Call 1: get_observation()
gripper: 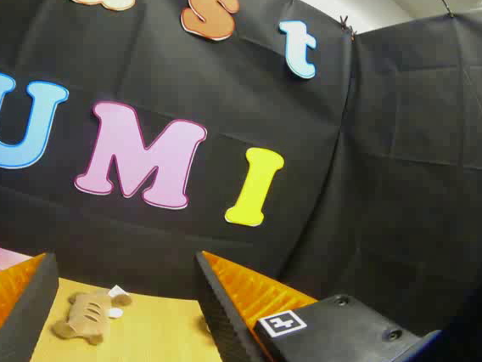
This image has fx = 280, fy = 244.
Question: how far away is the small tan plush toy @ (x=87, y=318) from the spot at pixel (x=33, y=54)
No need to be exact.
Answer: Around 90 centimeters, point to point.

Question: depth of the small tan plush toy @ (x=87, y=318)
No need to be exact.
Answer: Estimated at 49 centimeters.

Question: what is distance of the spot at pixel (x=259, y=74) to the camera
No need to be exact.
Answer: Its depth is about 90 centimeters.

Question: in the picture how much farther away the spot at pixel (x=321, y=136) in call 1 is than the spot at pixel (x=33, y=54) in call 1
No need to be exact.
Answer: Approximately 43 centimeters.

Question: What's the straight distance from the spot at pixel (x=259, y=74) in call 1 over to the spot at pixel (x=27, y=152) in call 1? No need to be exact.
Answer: Around 82 centimeters, point to point.

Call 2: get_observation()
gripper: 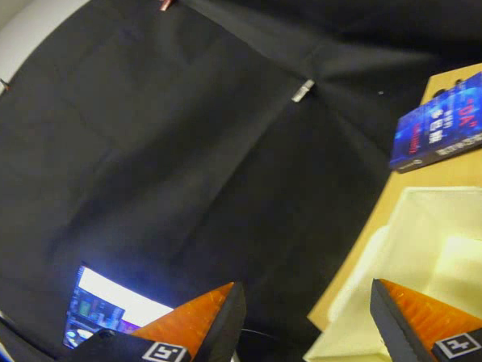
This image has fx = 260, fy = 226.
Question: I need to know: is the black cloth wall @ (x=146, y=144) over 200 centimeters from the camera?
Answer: Nope

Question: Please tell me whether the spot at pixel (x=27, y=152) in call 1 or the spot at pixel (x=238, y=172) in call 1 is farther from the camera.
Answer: The spot at pixel (x=238, y=172) in call 1 is further away.

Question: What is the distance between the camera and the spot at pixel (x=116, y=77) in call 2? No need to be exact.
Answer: It's about 85 centimeters away.

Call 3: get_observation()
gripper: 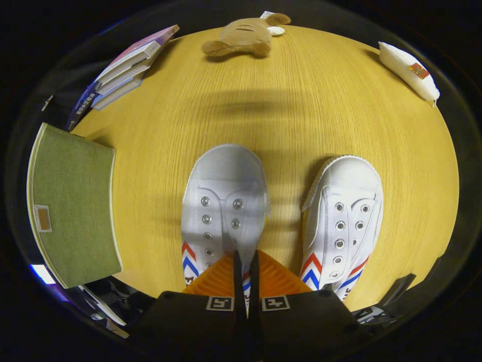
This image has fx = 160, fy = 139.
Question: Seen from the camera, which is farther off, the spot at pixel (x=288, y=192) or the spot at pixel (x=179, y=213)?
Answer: That's the spot at pixel (x=179, y=213).

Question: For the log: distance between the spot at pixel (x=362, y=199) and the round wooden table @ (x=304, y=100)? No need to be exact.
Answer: About 16 centimeters.

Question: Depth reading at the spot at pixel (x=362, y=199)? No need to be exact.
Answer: It's about 12 centimeters away.

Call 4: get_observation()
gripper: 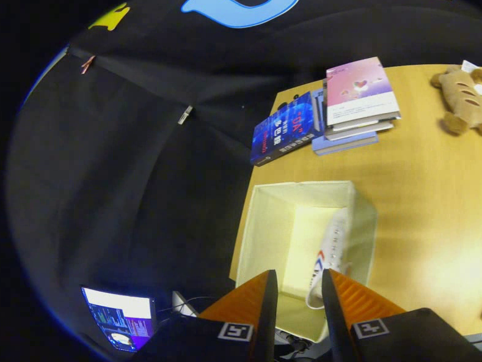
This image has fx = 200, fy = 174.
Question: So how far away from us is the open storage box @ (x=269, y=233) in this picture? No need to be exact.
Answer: It's about 41 centimeters away.

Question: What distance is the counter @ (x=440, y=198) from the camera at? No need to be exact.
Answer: The counter @ (x=440, y=198) sits about 23 centimeters away.

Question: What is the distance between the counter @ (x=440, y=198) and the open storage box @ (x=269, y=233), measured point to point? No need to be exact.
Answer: Close to 36 centimeters.

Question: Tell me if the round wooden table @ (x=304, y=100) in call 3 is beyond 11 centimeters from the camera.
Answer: Yep

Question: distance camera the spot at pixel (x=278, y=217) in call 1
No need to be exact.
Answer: 100 centimeters or so.

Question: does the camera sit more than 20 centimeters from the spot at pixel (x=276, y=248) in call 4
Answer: Yep

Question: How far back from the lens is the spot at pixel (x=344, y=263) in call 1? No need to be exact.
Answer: 93 centimeters from the camera.

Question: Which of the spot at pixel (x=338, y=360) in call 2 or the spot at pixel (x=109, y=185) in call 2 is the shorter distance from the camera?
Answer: Closer: the spot at pixel (x=338, y=360) in call 2

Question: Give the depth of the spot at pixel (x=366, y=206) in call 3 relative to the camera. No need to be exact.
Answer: Close to 12 centimeters.

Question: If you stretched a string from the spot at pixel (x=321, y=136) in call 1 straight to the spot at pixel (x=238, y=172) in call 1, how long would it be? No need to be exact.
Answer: Straight line: 37 centimeters.

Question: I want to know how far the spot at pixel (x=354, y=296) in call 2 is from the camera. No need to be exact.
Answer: About 25 centimeters.

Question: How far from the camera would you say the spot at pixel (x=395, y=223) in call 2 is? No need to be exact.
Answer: 26 centimeters from the camera.

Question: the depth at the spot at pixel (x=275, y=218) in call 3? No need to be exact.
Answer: Maybe 17 centimeters.

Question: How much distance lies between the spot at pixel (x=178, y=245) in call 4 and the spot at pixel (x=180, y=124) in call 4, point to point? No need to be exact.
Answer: That's roughly 68 centimeters.

